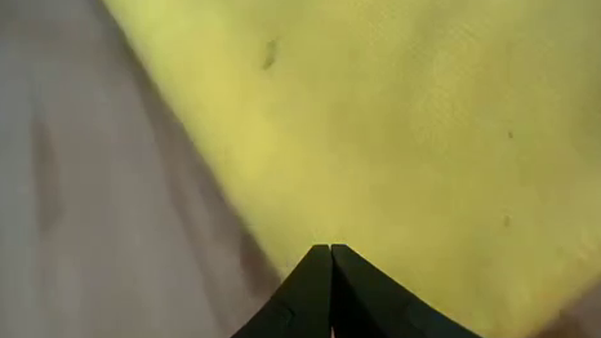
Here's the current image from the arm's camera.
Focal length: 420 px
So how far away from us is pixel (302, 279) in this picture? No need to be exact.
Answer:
8 cm.
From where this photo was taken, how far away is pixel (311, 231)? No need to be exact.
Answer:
15 cm.
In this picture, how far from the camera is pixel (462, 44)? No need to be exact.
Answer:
13 cm.
